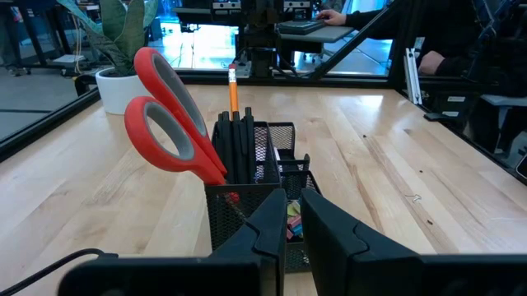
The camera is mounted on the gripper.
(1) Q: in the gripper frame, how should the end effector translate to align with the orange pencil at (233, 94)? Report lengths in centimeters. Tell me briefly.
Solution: 4.4 centimetres left and 1.7 centimetres up should do it.
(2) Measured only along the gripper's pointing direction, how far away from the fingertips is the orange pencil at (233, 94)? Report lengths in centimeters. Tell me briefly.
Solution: 17.7 centimetres forward.
